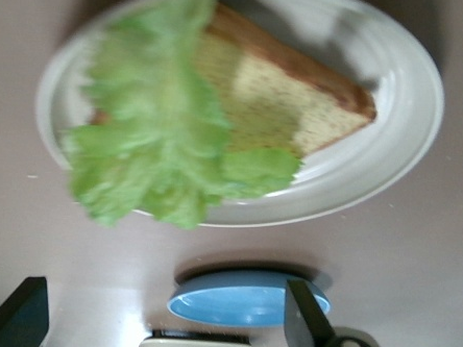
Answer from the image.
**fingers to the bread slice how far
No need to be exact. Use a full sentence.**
The Euclidean distance from the gripper fingertips to the bread slice is 96 mm.

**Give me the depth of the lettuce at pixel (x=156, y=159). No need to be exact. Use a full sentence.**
The depth at the lettuce is 198 mm.

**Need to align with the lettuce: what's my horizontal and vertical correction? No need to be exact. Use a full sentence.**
To aim the arm at the lettuce, jog it 9 mm to the left and 46 mm up.

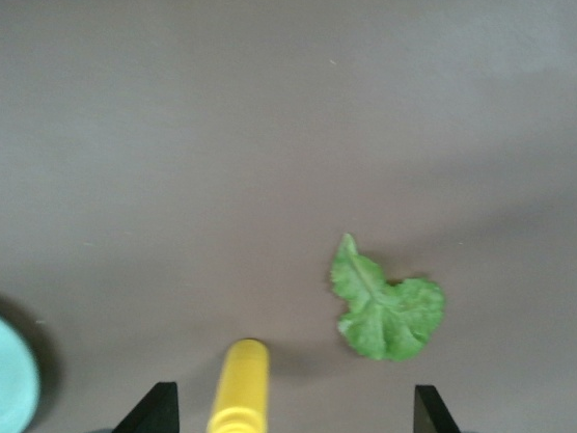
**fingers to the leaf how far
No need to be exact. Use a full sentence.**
The Euclidean distance from the gripper fingertips to the leaf is 321 mm.

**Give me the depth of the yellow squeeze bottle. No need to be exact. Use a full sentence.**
The depth at the yellow squeeze bottle is 333 mm.

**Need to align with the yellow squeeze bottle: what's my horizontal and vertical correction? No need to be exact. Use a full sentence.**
To aim the arm at the yellow squeeze bottle, jog it 62 mm to the left and 105 mm down.

